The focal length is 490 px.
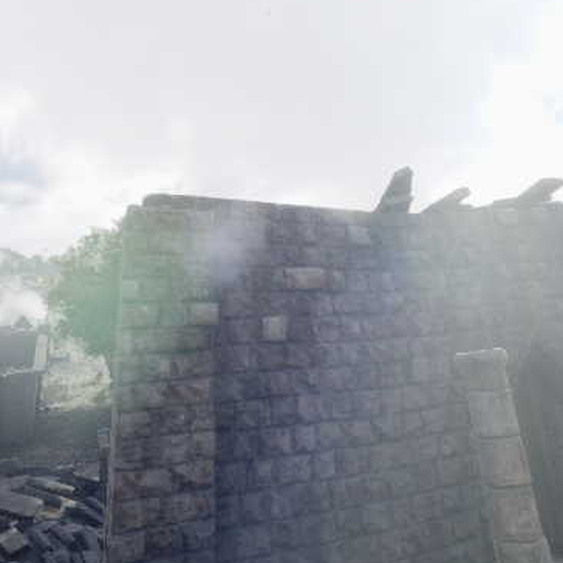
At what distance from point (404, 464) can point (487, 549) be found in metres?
2.02

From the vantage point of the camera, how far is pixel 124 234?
25.2 ft

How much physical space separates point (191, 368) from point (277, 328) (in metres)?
1.56

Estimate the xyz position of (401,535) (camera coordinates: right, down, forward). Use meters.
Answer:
(1.91, 3.94, 8.40)

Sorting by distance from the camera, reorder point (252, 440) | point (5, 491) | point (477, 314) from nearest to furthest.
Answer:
point (252, 440) < point (477, 314) < point (5, 491)

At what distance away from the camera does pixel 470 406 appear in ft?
20.1

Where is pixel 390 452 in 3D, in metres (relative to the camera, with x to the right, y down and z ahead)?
(1.83, 2.76, 8.62)

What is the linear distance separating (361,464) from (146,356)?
3.87m

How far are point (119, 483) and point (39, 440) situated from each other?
840 inches

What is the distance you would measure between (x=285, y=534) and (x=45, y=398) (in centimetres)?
3182

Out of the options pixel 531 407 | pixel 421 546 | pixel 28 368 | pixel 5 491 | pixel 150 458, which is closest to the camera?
pixel 150 458

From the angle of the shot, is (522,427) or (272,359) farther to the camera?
(522,427)

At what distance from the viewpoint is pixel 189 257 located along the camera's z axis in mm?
7607

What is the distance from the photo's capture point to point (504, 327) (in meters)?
10.0

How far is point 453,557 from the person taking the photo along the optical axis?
8.64 meters

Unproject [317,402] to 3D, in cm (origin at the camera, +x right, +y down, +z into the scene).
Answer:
(60, 190, 832)

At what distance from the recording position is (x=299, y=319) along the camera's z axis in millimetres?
8491

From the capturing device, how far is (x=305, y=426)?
8.17 metres

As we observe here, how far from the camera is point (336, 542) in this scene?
8.01m

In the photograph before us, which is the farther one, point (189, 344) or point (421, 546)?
point (421, 546)

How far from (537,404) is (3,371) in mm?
45562

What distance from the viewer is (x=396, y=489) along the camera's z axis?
336 inches

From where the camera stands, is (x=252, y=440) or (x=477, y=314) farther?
(x=477, y=314)
